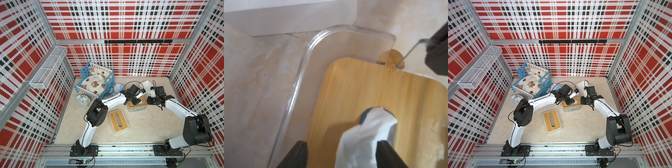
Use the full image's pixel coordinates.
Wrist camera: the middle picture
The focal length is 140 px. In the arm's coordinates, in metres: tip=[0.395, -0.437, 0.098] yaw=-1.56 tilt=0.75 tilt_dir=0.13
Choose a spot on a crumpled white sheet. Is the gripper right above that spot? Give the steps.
Crumpled white sheet: pixel (363, 136)
Spot straight below the gripper: (341, 146)
Gap right in the picture ≈ 0.016 m
Gap up in the picture ≈ 0.007 m
Picture right, in the arm's axes = (cos(yaw), sin(yaw)) = (cos(-1.56), sin(-1.56)) = (0.011, -1.000)
Picture up, in the arm's axes = (-sin(yaw), cos(yaw)) = (1.000, 0.011)
Move = gap right × picture right + gap up × picture up = 0.016 × (0.011, -1.000) + 0.007 × (1.000, 0.011) = (0.007, -0.016) m
Target = tip + move = (0.395, -0.437) + (0.007, -0.016) = (0.402, -0.453) m
Length of the move = √(0.007² + (-0.016)²) = 0.017 m
Lined up (within 0.02 m)? 0.017 < 0.02, so yes
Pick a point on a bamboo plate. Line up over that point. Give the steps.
Bamboo plate: pixel (408, 102)
Spot straight below the gripper: (341, 146)
Gap right in the picture ≈ 0.054 m
Gap up in the picture ≈ 0.029 m
Picture right, in the arm's axes = (cos(yaw), sin(yaw)) = (cos(-1.56), sin(-1.56)) = (0.011, -1.000)
Picture up, in the arm's axes = (-sin(yaw), cos(yaw)) = (1.000, 0.011)
Move = gap right × picture right + gap up × picture up = 0.054 × (0.011, -1.000) + 0.029 × (1.000, 0.011) = (0.030, -0.054) m
Target = tip + move = (0.395, -0.437) + (0.030, -0.054) = (0.425, -0.491) m
Length of the move = √(0.030² + (-0.054)²) = 0.062 m
Lined up to begin with (within 0.02 m)? 0.062 ≥ 0.02, so no
